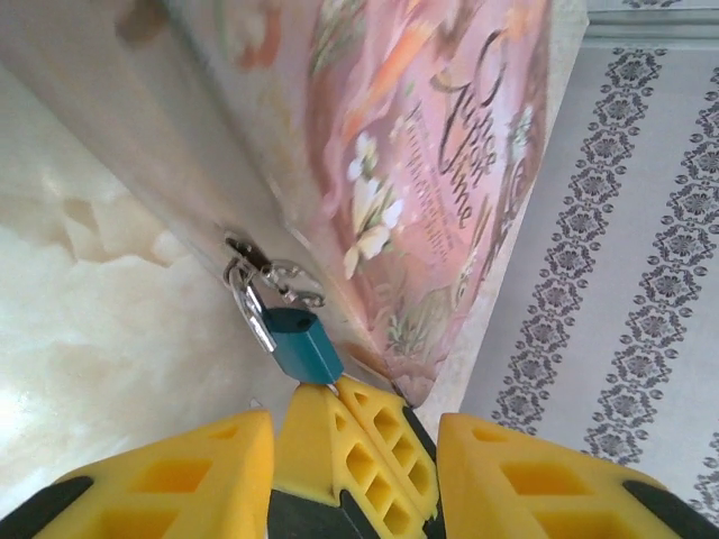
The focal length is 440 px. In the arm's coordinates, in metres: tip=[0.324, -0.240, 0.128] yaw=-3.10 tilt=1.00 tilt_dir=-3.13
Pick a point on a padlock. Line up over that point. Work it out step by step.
Padlock: at (301, 343)
Going straight down, the gripper lands at: (80, 293)
Gap right in the picture ≈ 0.026 m
Gap up in the picture ≈ -0.007 m
Picture right, in the arm's axes = (cos(yaw), sin(yaw)) = (cos(-3.10), sin(-3.10)) = (-0.999, -0.042)
Picture up, in the arm's axes = (-sin(yaw), cos(yaw)) = (0.042, -0.999)
Move = gap right × picture right + gap up × picture up = 0.026 × (-0.999, -0.042) + (-0.007) × (0.042, -0.999) = (-0.026, 0.006) m
Target = tip + move = (0.324, -0.240) + (-0.026, 0.006) = (0.298, -0.234) m
Length of the move = √((-0.026)² + 0.006²) = 0.027 m
Lined up before moving (within 0.02 m)? 0.027 ≥ 0.02, so no
